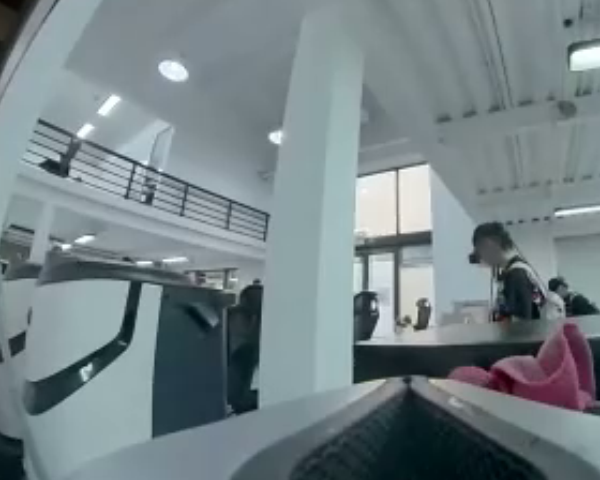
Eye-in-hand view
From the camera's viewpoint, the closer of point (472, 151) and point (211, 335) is point (211, 335).
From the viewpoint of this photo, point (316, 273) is 1.1m away.
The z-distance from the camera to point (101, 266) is 1.1m.
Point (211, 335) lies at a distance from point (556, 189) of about 4.5m.
